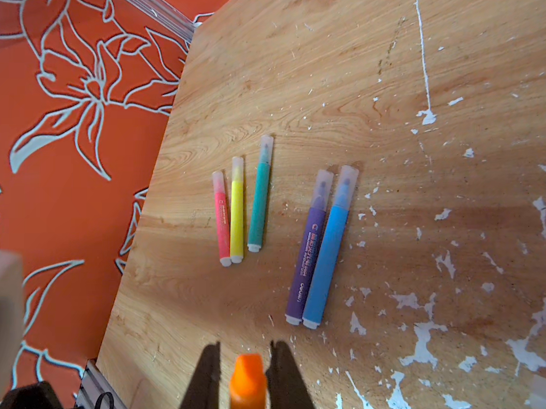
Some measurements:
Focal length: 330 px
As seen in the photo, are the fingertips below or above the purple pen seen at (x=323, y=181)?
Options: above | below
below
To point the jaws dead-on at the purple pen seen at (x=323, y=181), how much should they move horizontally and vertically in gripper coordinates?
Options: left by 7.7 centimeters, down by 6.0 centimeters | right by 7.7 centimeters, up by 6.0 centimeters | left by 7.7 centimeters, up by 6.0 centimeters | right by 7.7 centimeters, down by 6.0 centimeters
right by 7.7 centimeters, down by 6.0 centimeters
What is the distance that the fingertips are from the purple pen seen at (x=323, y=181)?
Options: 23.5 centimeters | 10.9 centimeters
23.5 centimeters
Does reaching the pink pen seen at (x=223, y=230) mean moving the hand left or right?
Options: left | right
left
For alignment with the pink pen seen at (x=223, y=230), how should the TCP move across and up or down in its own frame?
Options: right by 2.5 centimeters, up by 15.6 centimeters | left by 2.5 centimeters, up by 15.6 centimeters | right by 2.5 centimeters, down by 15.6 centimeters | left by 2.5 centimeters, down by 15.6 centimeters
left by 2.5 centimeters, down by 15.6 centimeters
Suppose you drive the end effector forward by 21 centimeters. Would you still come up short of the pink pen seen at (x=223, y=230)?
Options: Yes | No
Yes
